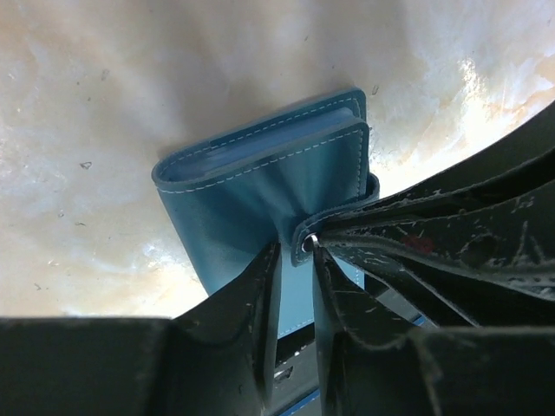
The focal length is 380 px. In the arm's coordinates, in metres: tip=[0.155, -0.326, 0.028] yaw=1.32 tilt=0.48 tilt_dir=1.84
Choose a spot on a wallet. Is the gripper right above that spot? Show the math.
Wallet: at (255, 185)
Spot straight below the gripper: (293, 256)
Gap right in the picture ≈ -0.014 m
Gap up in the picture ≈ 0.037 m
Picture right, in the arm's axes = (cos(yaw), sin(yaw)) = (cos(1.32), sin(1.32)) = (0.248, 0.969)
Picture up, in the arm's axes = (-sin(yaw), cos(yaw)) = (-0.969, 0.248)
Move = gap right * picture right + gap up * picture up = -0.014 * (0.248, 0.969) + 0.037 * (-0.969, 0.248) = (-0.039, -0.004) m
New position = tip + move = (0.155, -0.326) + (-0.039, -0.004) = (0.116, -0.330) m
Distance to move = sqrt((-0.039)^2 + (-0.004)^2) = 0.039 m
Lined up (within 0.02 m)? 0.039 >= 0.02, so no
